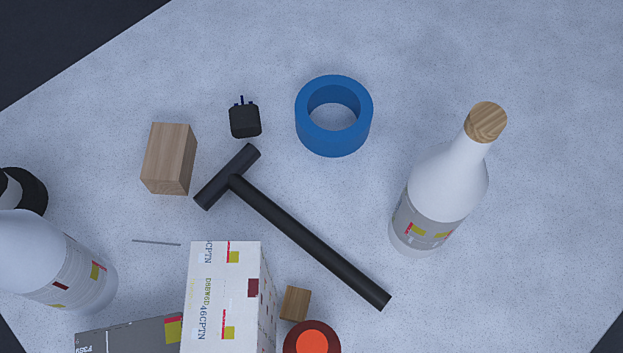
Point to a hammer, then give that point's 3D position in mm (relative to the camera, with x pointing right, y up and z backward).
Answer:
(286,223), at (-32, -62, -647)

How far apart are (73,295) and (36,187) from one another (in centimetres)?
19.5

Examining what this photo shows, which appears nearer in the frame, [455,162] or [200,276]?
[200,276]

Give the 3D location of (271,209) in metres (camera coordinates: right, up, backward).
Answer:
(-0.053, -0.045, -0.655)

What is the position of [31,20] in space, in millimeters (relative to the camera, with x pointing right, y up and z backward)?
(-1053, 588, -1852)

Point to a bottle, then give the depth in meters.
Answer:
[445, 184], 0.466 meters

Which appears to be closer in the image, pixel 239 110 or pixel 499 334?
pixel 499 334

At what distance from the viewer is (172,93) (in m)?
0.760

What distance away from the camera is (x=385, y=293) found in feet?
2.009

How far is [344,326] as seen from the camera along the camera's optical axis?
619 millimetres

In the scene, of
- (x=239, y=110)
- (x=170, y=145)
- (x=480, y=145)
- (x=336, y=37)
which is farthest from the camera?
(x=336, y=37)

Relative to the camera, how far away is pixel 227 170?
67.7 cm

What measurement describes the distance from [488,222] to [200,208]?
399 millimetres

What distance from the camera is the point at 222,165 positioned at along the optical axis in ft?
2.328

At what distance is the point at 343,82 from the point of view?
71.0cm

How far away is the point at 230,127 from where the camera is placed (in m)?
0.707

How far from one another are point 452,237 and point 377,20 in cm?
38.3

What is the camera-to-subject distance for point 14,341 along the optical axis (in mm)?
1384

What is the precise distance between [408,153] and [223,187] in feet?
0.885
